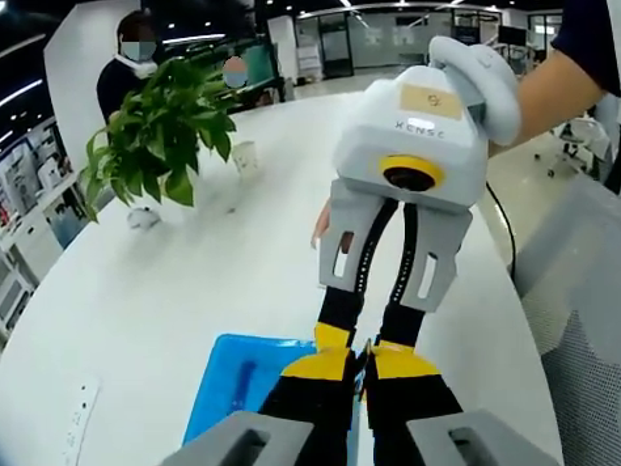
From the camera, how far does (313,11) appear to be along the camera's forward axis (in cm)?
475.9

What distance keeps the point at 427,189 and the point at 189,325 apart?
1.200 feet

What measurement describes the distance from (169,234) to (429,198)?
0.579 m

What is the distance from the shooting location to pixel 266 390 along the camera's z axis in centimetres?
26.0

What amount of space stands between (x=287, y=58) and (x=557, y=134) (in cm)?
581.4

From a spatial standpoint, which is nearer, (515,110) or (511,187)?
(515,110)

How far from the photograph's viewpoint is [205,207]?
0.629m

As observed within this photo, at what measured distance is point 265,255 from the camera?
0.442 m

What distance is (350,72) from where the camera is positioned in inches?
217.05

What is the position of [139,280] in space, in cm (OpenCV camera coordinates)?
(-33.7, 9.3, 46.0)

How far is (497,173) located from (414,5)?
5.116 m

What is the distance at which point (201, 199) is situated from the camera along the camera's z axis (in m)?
0.670

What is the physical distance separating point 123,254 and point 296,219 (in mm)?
436

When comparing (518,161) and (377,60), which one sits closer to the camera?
(518,161)

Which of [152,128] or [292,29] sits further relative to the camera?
[292,29]

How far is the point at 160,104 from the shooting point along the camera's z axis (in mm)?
438

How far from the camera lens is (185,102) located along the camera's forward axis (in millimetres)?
434

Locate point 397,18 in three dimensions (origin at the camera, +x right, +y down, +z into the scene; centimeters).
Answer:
(169.8, -475.0, 453.6)

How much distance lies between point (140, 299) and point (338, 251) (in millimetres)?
429

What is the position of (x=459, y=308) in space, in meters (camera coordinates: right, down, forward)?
(0.172, 0.092, 0.284)

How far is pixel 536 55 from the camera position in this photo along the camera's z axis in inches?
126.90

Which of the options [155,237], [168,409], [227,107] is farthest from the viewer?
[155,237]

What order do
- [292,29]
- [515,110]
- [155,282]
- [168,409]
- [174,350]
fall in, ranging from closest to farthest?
1. [515,110]
2. [168,409]
3. [174,350]
4. [155,282]
5. [292,29]
